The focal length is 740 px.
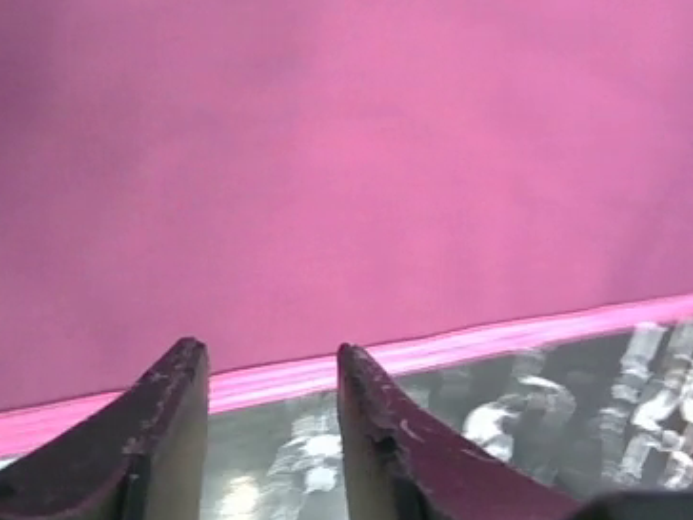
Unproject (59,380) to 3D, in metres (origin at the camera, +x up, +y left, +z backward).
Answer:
(-0.036, 0.087, -0.218)

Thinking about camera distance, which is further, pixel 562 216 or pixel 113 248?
pixel 562 216

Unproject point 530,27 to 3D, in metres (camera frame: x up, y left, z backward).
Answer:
(0.081, -0.064, -0.265)

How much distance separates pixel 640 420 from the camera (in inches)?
16.47

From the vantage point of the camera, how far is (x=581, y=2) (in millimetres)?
275

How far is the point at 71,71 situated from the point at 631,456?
371 mm

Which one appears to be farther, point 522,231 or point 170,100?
point 522,231

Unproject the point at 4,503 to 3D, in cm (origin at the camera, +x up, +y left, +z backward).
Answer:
(-2.3, 3.2, -6.7)

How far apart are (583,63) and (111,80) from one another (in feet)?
0.591

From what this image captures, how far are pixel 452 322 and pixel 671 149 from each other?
0.426 feet

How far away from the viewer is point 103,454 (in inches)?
3.36

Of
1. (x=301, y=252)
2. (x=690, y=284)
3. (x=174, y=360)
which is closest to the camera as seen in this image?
(x=174, y=360)

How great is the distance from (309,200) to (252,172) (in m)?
0.024

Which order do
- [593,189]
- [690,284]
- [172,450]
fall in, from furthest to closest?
[690,284] > [593,189] > [172,450]

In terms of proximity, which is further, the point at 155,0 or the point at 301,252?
the point at 301,252

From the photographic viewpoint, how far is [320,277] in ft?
0.843

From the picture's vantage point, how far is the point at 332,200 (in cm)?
24.7

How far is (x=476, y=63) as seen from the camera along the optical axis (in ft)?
0.847

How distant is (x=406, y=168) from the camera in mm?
259

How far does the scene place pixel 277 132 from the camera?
0.226m

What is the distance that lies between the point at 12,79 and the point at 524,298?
22.1 cm

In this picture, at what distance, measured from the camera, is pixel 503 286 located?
0.311 metres

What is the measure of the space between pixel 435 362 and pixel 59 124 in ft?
0.588
